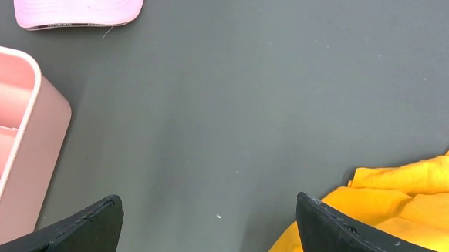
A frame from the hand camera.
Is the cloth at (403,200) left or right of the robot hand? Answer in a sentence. Horizontally, the cloth at (403,200) is offset from the gripper to the right.
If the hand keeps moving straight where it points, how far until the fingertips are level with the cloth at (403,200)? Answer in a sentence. The fingertips would draw level with the cloth at (403,200) after a forward move of 0.073 m.
